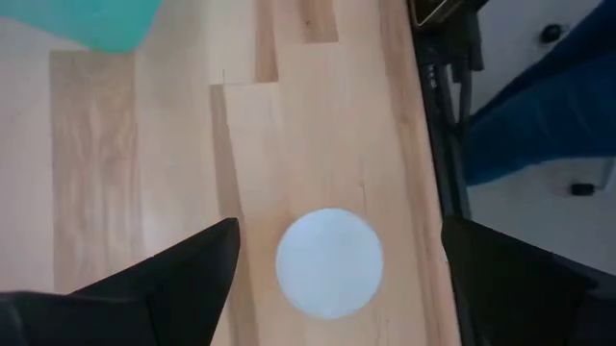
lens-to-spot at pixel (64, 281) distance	171 millimeters
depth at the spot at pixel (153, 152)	187 millimeters
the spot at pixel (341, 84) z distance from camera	212 millimeters
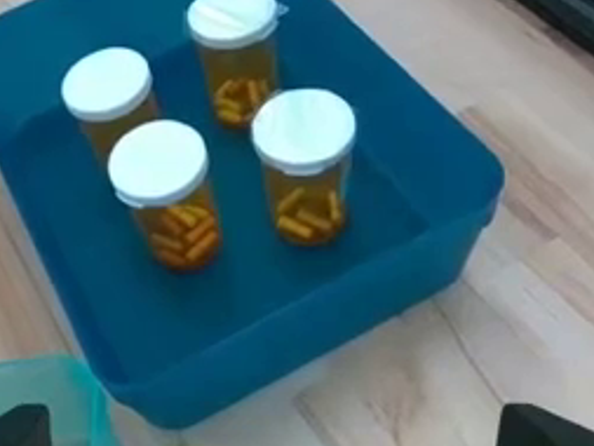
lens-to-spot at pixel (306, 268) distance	384 millimeters
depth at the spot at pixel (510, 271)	377 millimeters
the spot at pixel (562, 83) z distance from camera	449 millimeters
